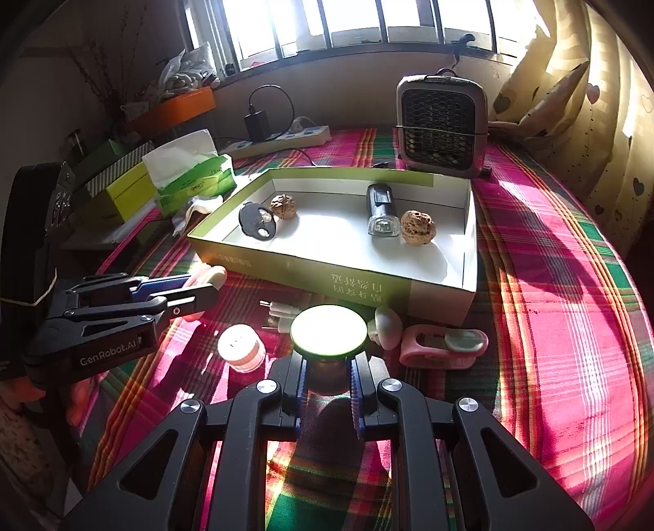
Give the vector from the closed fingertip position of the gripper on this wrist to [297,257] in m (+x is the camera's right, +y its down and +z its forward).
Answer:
(-0.018, -0.047, 0.031)

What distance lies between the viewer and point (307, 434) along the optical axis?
0.382 feet

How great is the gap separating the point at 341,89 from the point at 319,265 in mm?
569

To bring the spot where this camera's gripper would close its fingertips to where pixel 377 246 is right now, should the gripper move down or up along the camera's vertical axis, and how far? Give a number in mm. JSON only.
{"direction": "up", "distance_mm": 60}

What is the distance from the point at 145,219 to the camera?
15.31 inches

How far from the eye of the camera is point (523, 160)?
0.314 metres

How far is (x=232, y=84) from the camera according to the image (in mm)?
537

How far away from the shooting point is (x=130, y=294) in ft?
0.467

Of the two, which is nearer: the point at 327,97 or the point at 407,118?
the point at 407,118

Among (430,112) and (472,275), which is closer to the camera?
(472,275)

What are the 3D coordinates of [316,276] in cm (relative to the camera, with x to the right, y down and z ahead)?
(-0.6, 0.2, 16.6)

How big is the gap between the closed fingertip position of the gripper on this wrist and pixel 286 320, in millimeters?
43

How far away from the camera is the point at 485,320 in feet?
0.465

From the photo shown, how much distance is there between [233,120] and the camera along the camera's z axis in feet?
2.002

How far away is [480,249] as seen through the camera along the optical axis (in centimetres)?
18.6

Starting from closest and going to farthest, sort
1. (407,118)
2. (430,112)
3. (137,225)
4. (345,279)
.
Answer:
(345,279) < (430,112) < (407,118) < (137,225)

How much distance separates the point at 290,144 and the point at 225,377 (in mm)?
454

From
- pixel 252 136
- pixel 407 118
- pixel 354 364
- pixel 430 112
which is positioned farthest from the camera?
pixel 252 136

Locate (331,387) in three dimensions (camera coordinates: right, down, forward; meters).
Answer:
(0.003, 0.050, 0.104)

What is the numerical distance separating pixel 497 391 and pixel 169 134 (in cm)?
77.1

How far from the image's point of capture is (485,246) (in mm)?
187

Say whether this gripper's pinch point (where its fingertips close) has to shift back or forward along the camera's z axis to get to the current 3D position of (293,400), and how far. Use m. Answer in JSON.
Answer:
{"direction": "back", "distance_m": 0.056}

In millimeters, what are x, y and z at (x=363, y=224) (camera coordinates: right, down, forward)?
(36, -47, 233)

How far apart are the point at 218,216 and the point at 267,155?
0.294m

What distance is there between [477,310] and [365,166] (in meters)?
0.267

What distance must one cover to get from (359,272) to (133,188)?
1.891 feet

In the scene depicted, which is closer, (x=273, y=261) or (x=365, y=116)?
(x=273, y=261)
